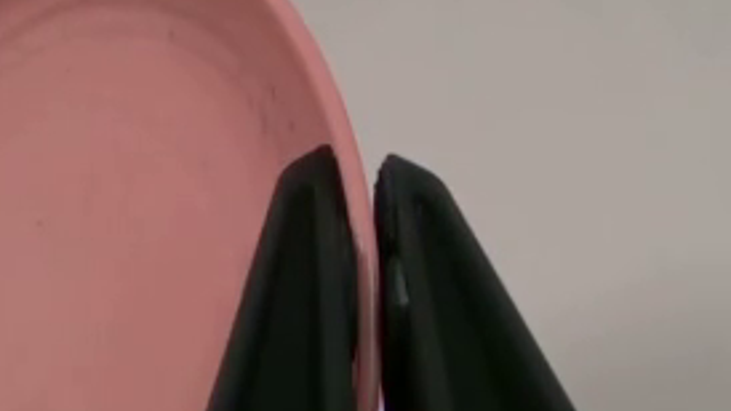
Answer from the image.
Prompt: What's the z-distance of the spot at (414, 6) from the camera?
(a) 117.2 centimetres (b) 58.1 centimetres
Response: b

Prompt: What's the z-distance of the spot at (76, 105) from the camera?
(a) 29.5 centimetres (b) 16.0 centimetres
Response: b

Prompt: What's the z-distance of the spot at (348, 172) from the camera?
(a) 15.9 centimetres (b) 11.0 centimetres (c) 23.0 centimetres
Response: b

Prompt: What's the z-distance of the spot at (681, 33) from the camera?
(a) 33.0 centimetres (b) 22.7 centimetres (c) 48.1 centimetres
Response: c

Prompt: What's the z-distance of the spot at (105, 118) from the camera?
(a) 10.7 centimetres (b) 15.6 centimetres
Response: b

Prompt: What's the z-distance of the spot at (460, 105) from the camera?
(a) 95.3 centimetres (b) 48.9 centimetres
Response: b

